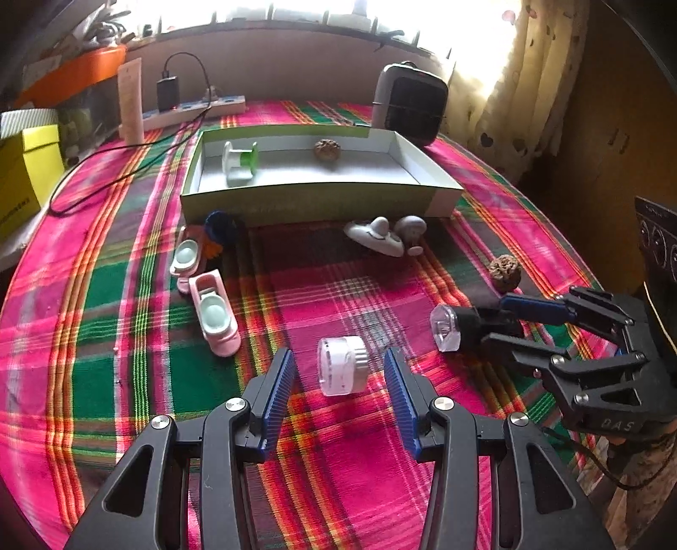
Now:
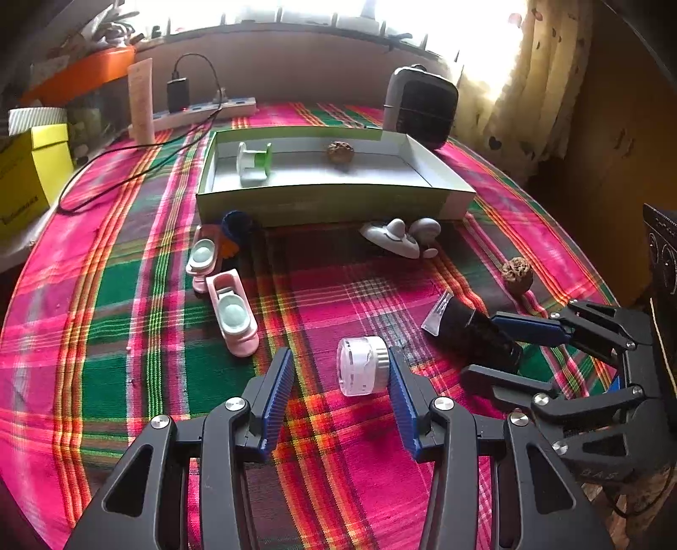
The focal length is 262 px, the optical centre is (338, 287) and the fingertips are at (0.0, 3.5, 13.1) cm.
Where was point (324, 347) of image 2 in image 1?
[305, 346]
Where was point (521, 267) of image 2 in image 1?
[508, 264]
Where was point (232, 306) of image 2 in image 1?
[213, 306]
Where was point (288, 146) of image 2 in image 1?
[276, 144]
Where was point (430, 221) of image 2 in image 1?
[415, 219]
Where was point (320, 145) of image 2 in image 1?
[308, 143]
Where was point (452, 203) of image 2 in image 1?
[440, 201]
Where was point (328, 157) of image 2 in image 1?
[315, 155]
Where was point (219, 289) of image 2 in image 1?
[202, 290]
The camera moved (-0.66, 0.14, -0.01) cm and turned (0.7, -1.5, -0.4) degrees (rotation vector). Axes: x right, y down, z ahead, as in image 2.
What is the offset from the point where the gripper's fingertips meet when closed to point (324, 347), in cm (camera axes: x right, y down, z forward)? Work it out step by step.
Same point in image 1: (305, 346)
Lens distortion: small
Without the rotation = (305, 346) rotated by (-0.7, 1.5, 0.4) degrees = (311, 349)
Shift in x = 311 − 324 = -13 px
Pixels from centre = 311 − 338 = -27 px
Depth = (focal length × move right − pixels from centre × move ahead) / shift = (262 × (-0.66) − (-27) × (-0.01)) / (-13) = (-172.92 − 0.27) / (-13) = -173.19 / (-13) = 13.3 cm
Right of the camera = (x − centre x) × depth / focal length = (324 − 338) × 13.3 / 262 = -0.7 cm
Down from the camera = (y − centre y) × depth / focal length = (347 − 287) × 13.3 / 262 = 3.0 cm
Offset = (right, down, depth) − fingertips = (-0.7, 3.0, 13.3) − (0.0, 3.5, 13.1) = (-0.7, -0.5, 0.2) cm
Would closing now pinch that exact spot? yes
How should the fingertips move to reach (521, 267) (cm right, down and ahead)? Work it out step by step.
Same point in image 1: (508, 264)
Lens distortion: too large to triangulate
Depth ≈ 17.2 cm
Right of the camera ≈ 14.7 cm
Down from the camera ≈ -1.6 cm
Offset = (right, down, depth) − fingertips = (14.7, -1.6, 17.2) − (0.0, 3.5, 13.1) = (14.7, -5.1, 4.1) cm
Would closing now pinch that exact spot? no
